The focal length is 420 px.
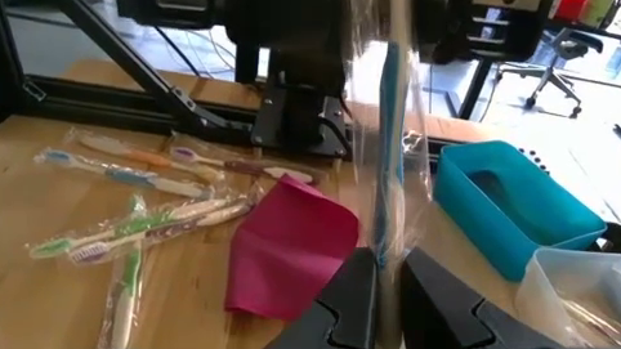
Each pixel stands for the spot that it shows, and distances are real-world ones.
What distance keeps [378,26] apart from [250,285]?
0.304m

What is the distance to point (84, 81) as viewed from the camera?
2.054 ft

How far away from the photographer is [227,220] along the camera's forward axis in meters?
0.459

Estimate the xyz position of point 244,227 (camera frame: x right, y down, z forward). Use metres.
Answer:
(-0.066, 0.054, 0.430)

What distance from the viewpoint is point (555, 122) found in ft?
9.291

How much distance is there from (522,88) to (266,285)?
334.0 cm

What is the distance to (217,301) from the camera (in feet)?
1.235

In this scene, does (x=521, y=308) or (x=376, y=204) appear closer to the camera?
(x=376, y=204)

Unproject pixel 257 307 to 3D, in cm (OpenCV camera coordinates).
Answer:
(-4.4, 11.2, 35.5)

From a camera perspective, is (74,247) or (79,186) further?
(79,186)

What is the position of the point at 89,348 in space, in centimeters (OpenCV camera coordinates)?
(-16.7, 13.3, 32.9)

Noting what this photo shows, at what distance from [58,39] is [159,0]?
9.289 feet

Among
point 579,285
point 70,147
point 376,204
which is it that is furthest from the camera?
point 70,147

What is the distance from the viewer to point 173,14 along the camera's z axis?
18.7 cm

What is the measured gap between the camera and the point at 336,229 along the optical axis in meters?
0.433

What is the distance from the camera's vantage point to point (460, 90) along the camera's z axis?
2.914 metres

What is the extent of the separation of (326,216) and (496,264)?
0.664 feet

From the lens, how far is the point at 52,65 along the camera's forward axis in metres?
2.301

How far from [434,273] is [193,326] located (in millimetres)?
315

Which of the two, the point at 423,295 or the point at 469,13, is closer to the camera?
the point at 423,295

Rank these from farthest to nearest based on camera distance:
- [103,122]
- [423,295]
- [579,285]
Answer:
1. [103,122]
2. [579,285]
3. [423,295]

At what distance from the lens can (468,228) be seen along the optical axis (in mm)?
488

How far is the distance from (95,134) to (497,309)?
558 mm
